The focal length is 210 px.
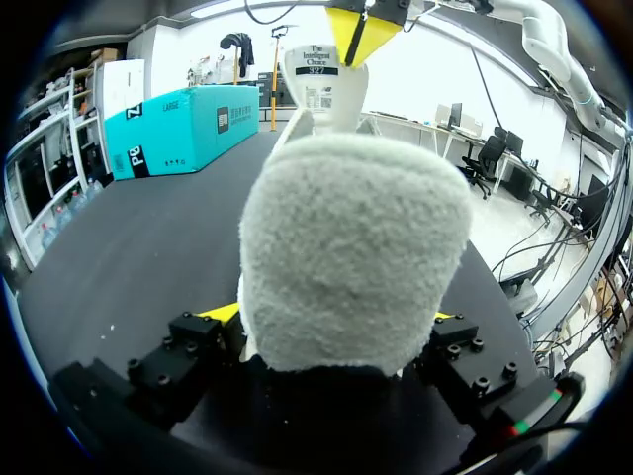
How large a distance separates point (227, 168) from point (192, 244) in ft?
0.671

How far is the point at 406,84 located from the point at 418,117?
0.565 metres

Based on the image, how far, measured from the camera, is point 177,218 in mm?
202

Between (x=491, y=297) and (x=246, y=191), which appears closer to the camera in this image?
(x=491, y=297)

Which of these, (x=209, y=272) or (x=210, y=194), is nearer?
(x=209, y=272)

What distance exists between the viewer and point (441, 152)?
2.763 metres

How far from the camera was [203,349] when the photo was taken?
0.056m

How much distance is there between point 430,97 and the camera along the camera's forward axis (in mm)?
2411

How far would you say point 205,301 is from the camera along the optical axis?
0.414 feet

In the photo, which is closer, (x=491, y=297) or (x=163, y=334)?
(x=163, y=334)

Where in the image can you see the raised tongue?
(319, 89)

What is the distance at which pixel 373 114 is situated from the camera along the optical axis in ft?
7.327

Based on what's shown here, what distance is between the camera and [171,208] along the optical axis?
0.219m

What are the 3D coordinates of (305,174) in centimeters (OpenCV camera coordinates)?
(-0.3, -1.2, 4.3)

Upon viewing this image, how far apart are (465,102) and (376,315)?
398.8cm

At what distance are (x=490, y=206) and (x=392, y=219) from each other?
3247 millimetres

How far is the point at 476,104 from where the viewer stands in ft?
7.605

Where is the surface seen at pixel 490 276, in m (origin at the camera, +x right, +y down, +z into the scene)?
(0.179, 0.046, 0.164)
